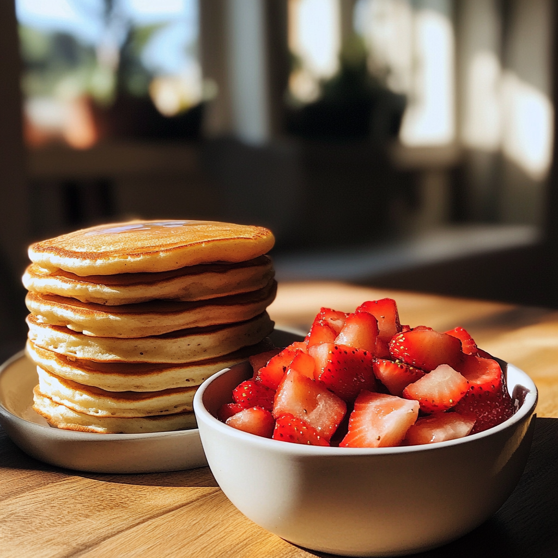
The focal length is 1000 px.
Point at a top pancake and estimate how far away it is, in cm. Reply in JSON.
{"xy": [149, 246], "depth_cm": 43.4}
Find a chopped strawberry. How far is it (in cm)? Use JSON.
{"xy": [379, 420], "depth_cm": 35.3}
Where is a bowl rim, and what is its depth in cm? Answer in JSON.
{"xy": [338, 450], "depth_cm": 33.9}
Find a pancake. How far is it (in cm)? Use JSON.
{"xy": [155, 282], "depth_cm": 43.4}
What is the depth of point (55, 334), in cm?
45.0
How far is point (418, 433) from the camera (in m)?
0.355
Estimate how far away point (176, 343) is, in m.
0.438
